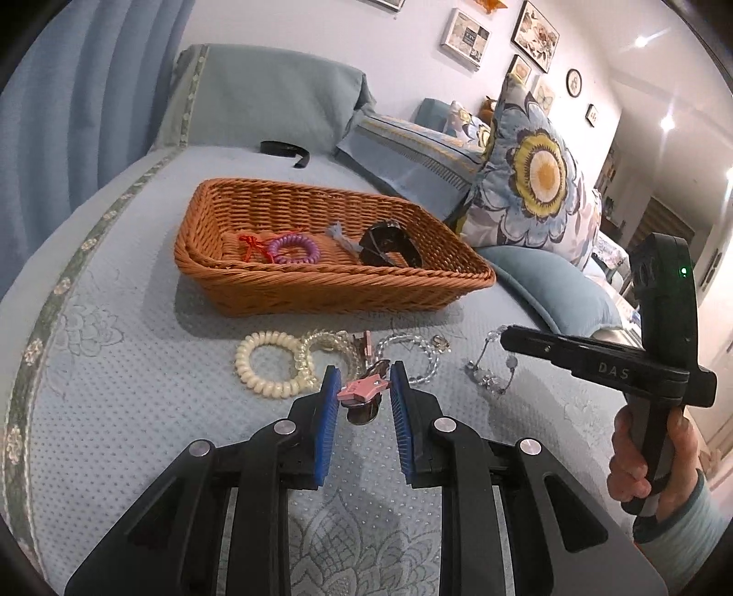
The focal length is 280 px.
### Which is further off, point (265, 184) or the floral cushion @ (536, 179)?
Between point (265, 184) and the floral cushion @ (536, 179), the greater distance from the camera belongs to the floral cushion @ (536, 179).

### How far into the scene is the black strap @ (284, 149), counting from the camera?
From the viewpoint of this photo, the black strap @ (284, 149) is 86.9 centimetres away.

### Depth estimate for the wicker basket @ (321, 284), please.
Looking through the camera, the wicker basket @ (321, 284) is about 17.8 centimetres away.

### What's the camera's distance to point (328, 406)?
Along the camera's viewing axis, point (328, 406) is 9.2 centimetres out.

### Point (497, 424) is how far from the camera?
The camera is separated from point (497, 424) by 19.6 centimetres.

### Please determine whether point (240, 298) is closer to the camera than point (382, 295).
Yes

